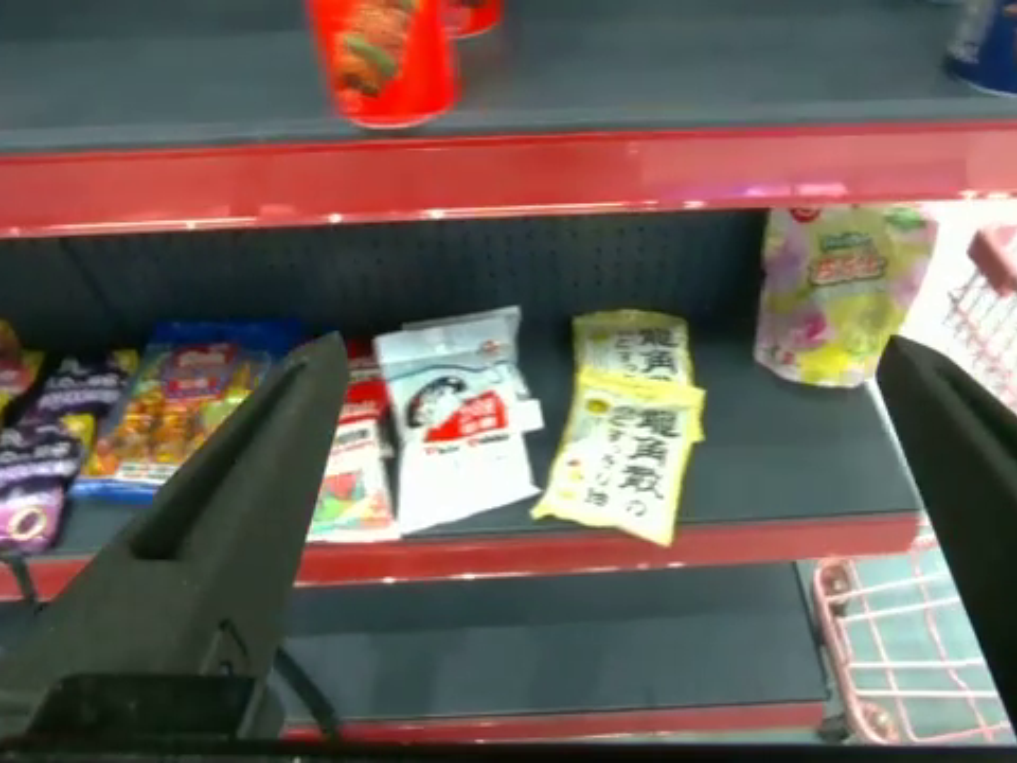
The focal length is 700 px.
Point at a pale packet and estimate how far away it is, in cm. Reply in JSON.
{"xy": [840, 287], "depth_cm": 73.0}
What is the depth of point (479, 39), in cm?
43.7
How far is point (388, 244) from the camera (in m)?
0.782
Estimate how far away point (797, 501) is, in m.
0.695
